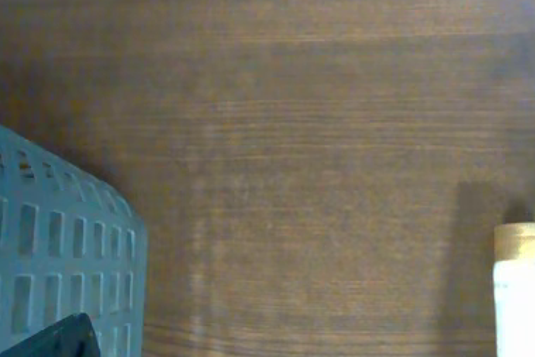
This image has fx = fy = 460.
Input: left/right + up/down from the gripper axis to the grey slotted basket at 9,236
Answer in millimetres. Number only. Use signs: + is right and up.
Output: (-151, -50)
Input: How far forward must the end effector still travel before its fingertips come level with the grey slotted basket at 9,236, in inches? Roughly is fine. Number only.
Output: 4
